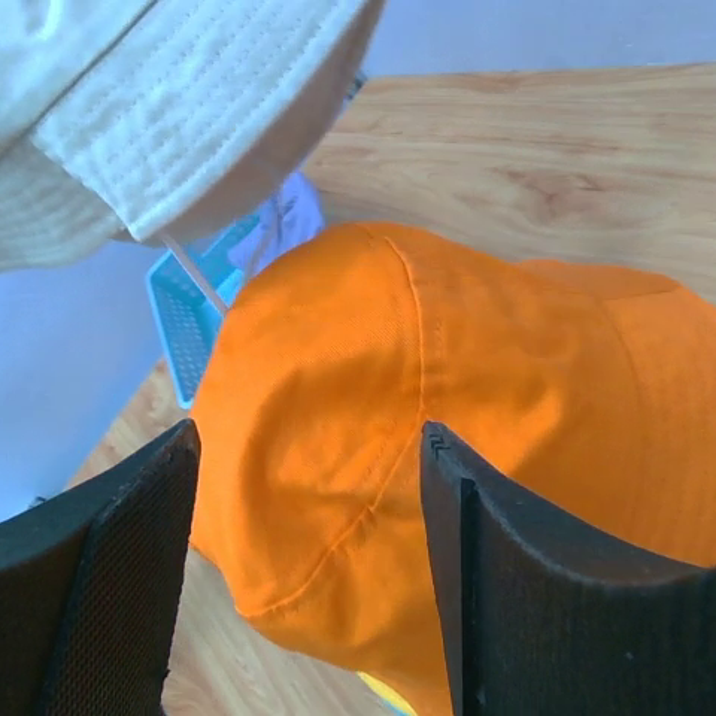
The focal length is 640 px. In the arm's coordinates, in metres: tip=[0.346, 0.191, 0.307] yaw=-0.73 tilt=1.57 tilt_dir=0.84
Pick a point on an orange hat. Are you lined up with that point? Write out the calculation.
Orange hat: at (595, 379)
Going straight down, the gripper lands at: (647, 693)
Gap right in the picture ≈ 0.054 m (measured parallel to the ground, though from here the point appears left of the landing spot)
Gap up in the picture ≈ 0.042 m
Picture right, in the arm's axes = (cos(yaw), sin(yaw)) = (cos(-0.73), sin(-0.73)) = (0.745, -0.667)
Picture up, in the arm's axes = (-sin(yaw), cos(yaw)) = (0.667, 0.745)
Move = gap right * picture right + gap up * picture up = 0.054 * (0.745, -0.667) + 0.042 * (0.667, 0.745) = (0.068, -0.005) m
Target = tip + move = (0.346, 0.191) + (0.068, -0.005) = (0.414, 0.186) m
Distance to move = sqrt(0.068^2 + (-0.005)^2) = 0.068 m
Lined up (within 0.02 m)? 0.068 >= 0.02, so no
